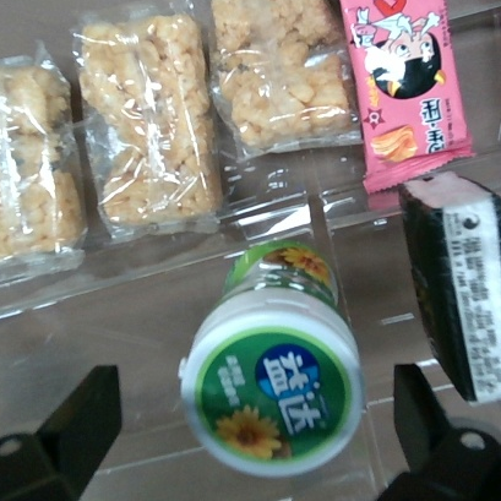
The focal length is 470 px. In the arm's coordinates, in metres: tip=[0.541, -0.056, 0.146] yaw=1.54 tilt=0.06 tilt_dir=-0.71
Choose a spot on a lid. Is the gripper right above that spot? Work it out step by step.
Lid: at (273, 375)
Spot straight below the gripper: (261, 369)
Offset right in the image ~ 0.006 m
Offset up in the image ~ 0.008 m
Image right, in the arm's axes = (cos(yaw), sin(yaw)) = (cos(1.54), sin(1.54)) = (0.031, 1.000)
Image up, in the arm's axes = (-sin(yaw), cos(yaw)) = (-1.000, 0.031)
Move = offset right * image right + offset up * image up = 0.006 * (0.031, 1.000) + 0.008 * (-1.000, 0.031) = (-0.008, 0.006) m
Goal = tip + move = (0.541, -0.056) + (-0.008, 0.006) = (0.533, -0.050) m
Length of the move = sqrt((-0.008)**2 + 0.006**2) = 0.010 m
Lined up (within 0.02 m)? 0.010 < 0.02, so yes
